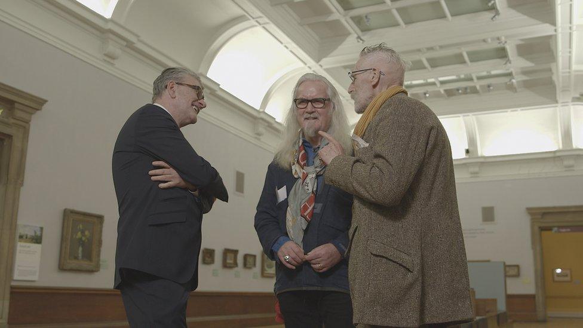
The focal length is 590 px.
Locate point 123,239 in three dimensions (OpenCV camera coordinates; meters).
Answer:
(-0.85, 0.38, 3.00)

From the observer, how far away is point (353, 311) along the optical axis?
256cm

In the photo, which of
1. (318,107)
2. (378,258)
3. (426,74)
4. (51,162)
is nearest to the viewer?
(378,258)

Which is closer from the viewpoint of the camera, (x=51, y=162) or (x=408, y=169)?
(x=408, y=169)

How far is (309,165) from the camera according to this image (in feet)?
11.6

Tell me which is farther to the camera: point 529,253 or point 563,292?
point 563,292

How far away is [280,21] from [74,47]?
4.97m

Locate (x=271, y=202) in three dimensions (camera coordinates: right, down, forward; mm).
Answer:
(-121, 235, 3580)

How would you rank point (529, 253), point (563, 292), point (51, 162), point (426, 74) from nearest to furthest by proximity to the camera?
point (51, 162)
point (426, 74)
point (529, 253)
point (563, 292)

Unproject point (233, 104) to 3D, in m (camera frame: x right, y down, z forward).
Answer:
(-1.47, -1.50, 15.03)

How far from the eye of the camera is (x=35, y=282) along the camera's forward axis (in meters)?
9.12

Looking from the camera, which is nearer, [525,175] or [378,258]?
[378,258]

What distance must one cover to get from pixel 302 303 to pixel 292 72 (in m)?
13.6

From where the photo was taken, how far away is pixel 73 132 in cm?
1016

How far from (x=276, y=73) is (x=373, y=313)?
14.2 meters

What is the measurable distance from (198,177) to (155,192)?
9.8 inches

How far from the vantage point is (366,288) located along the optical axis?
8.21 ft

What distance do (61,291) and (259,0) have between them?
7.04 meters

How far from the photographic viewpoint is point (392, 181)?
253 cm

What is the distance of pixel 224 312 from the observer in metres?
14.0

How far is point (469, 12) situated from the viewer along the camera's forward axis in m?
14.0

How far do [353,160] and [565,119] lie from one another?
19.3 metres

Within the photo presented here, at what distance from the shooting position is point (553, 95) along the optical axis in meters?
18.9
